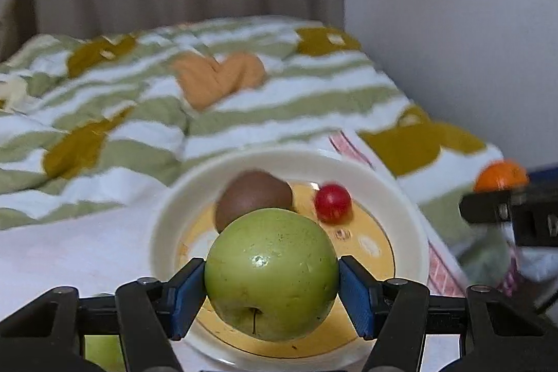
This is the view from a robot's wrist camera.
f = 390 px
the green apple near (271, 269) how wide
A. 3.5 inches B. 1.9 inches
B
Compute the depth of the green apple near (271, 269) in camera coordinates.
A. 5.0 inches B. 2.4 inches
A
